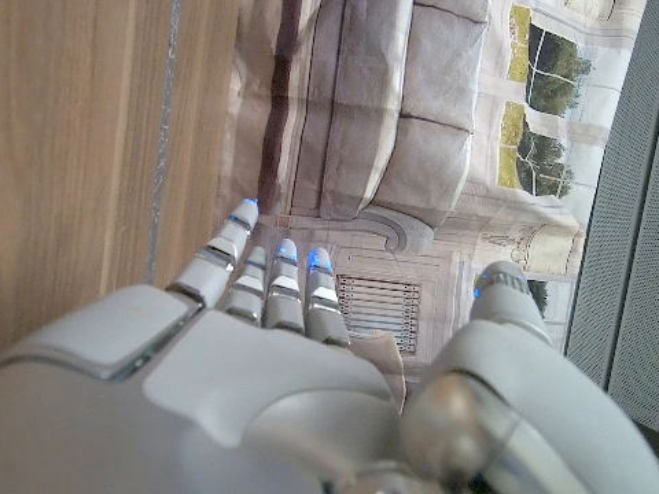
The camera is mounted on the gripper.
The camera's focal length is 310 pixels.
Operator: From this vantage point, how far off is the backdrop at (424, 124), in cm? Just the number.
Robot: 55.0
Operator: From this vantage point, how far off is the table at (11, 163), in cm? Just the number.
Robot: 15.3
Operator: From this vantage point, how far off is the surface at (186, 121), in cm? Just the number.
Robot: 38.4
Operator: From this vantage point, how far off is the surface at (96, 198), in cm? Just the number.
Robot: 22.7
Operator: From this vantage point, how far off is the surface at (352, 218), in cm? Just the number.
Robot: 58.7
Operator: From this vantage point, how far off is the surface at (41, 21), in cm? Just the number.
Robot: 16.1
